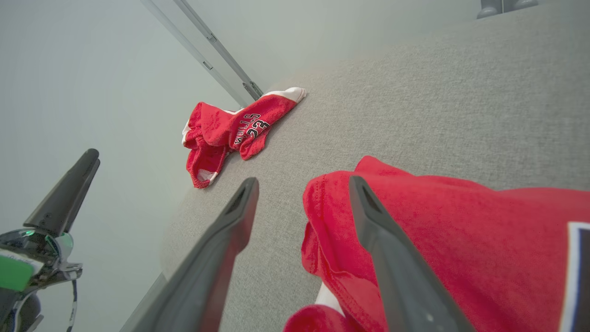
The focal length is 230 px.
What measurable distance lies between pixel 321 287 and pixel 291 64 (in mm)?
929

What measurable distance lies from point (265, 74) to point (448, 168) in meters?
1.053

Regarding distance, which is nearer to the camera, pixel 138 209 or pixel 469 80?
pixel 469 80

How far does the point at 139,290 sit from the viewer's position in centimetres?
85.8

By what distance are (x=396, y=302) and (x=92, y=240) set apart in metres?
1.013

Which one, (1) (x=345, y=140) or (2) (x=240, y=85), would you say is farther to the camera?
(2) (x=240, y=85)

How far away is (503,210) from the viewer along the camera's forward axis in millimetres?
104

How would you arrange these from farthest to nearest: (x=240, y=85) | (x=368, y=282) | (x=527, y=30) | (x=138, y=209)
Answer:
1. (x=240, y=85)
2. (x=138, y=209)
3. (x=527, y=30)
4. (x=368, y=282)

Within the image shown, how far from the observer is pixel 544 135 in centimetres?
14.5

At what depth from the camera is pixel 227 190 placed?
14.22 inches

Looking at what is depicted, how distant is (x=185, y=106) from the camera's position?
85.1 cm

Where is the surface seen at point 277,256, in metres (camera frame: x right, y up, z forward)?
(-0.017, -0.091, 0.225)

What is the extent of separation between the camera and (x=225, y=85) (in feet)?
3.063

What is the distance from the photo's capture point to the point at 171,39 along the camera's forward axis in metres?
0.786

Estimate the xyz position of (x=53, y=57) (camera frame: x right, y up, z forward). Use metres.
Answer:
(-0.685, 0.304, 0.605)

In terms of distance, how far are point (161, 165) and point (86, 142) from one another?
227mm

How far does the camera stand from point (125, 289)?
2.714 ft

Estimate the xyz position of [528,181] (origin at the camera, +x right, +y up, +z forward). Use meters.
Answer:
(0.146, -0.011, 0.136)

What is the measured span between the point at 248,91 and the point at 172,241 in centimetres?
97.7

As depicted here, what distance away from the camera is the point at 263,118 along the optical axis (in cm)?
36.1

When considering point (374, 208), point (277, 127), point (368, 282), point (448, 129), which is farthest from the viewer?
point (277, 127)

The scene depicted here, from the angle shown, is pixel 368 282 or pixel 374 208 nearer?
pixel 374 208
